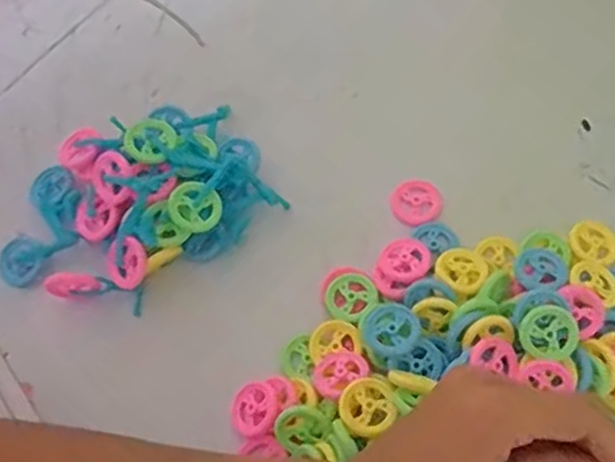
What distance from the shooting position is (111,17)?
507mm

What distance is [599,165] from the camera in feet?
1.367

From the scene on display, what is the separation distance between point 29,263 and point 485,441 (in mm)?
297

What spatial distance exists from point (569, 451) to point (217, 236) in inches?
9.27

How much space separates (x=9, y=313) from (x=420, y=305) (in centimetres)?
24.2

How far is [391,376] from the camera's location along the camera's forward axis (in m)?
0.341

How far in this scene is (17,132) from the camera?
0.477 m

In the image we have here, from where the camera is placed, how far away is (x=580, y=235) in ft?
1.278

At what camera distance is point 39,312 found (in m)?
0.409

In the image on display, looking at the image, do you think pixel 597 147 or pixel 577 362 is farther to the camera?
pixel 597 147

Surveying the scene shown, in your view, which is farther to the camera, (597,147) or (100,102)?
(100,102)

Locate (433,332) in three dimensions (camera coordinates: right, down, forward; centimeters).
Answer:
(6.9, 5.6, 36.4)

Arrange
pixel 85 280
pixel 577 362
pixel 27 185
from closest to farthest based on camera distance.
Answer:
pixel 577 362, pixel 85 280, pixel 27 185

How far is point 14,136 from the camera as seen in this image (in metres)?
0.475

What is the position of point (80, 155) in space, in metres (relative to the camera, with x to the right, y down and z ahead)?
(-0.140, -0.046, 0.436)

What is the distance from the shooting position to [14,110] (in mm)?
484

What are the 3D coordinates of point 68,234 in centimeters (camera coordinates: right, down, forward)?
(-14.3, 0.3, 42.1)

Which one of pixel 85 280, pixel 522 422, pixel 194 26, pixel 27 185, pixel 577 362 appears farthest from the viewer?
pixel 194 26

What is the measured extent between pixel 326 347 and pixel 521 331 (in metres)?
0.106

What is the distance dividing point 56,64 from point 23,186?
10.2cm

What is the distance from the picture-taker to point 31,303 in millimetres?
413

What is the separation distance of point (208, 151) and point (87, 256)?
9.5 cm
